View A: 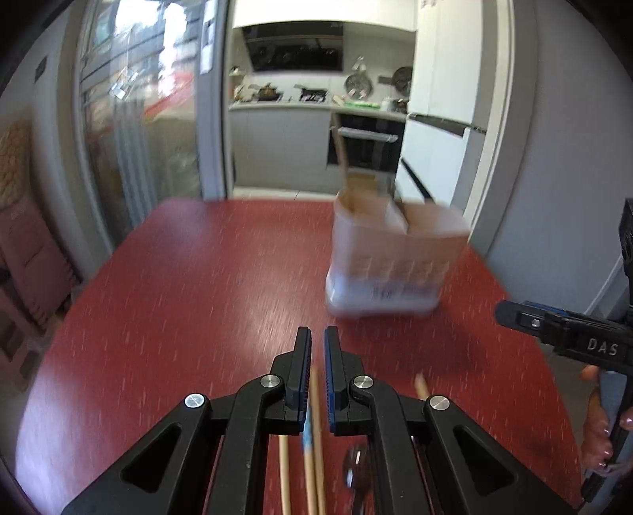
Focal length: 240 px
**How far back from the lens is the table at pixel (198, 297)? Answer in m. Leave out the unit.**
0.307

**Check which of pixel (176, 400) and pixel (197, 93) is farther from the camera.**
pixel (197, 93)

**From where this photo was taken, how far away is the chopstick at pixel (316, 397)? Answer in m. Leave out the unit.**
0.218

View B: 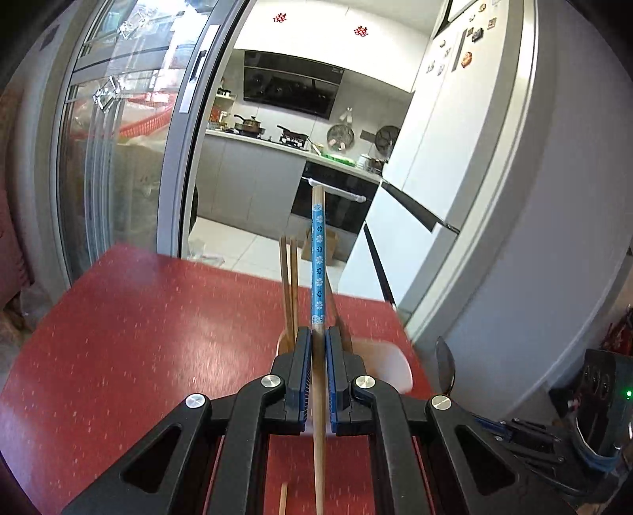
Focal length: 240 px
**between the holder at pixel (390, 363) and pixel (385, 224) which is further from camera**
pixel (385, 224)

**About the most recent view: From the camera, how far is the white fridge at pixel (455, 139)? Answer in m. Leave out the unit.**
0.557

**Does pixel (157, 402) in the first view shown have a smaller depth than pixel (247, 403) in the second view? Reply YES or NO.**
NO

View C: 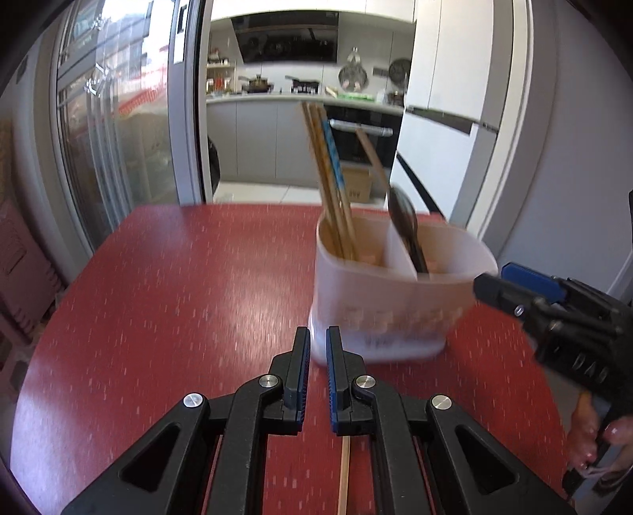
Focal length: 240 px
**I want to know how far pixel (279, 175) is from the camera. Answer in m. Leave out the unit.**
1.911

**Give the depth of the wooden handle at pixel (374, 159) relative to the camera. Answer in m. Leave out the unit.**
0.199

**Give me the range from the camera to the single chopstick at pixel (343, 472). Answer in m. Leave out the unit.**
0.150

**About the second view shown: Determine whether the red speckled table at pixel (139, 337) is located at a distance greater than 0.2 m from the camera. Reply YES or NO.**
YES

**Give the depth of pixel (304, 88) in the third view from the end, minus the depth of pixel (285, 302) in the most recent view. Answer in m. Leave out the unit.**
1.348

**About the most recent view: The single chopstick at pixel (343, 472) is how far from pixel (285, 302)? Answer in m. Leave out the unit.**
0.203

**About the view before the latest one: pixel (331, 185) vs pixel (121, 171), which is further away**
pixel (331, 185)

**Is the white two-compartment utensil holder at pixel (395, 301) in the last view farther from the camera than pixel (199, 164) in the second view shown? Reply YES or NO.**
NO

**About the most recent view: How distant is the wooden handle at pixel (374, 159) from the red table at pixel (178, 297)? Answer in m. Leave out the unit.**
0.283

